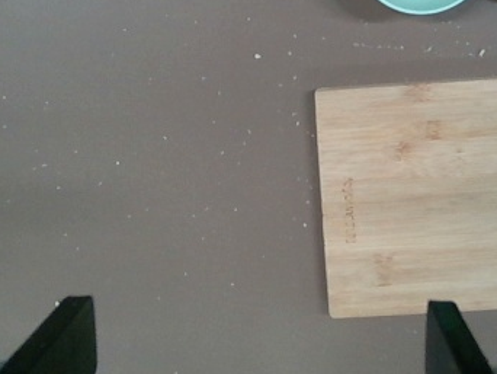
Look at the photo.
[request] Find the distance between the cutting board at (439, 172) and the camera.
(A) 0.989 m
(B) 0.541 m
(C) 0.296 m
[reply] B
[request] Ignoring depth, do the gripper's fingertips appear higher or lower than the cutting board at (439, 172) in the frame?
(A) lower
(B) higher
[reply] A
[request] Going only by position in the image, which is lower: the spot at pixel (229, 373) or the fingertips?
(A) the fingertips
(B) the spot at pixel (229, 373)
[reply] B
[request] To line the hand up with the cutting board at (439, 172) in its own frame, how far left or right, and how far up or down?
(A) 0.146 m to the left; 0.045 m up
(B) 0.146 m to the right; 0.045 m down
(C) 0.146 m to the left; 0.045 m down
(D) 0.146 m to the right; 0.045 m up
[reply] B
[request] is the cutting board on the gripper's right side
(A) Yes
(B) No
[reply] A
